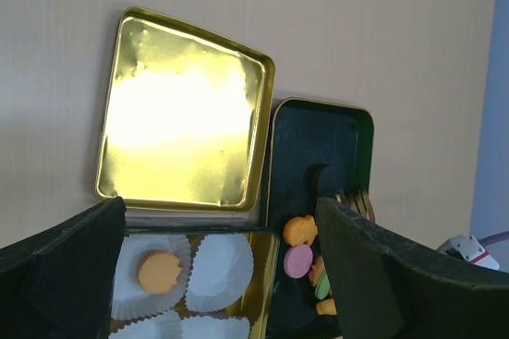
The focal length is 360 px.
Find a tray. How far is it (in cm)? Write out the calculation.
Position in the image: (183, 141)
Opposite edges: (173, 210), (200, 28)
Span in pixels = √((200 − 173)² + (210 − 28)²) = 184 px
Real span ≈ 18.1 cm
Depth = focal length × real span / span in pixels = 360 × 18.1 / 184 = 35.4 cm
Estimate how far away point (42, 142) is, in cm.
29.2
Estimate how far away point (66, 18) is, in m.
0.293
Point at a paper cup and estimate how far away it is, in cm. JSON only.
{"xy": [223, 263], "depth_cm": 38.4}
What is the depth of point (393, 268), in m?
0.080
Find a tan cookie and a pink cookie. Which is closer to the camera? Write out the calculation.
Tan cookie: at (159, 271), depth ≈ 33.7 cm
Pink cookie: at (298, 259), depth ≈ 45.2 cm
Compare the depths: 33.7 < 45.2
Answer: tan cookie
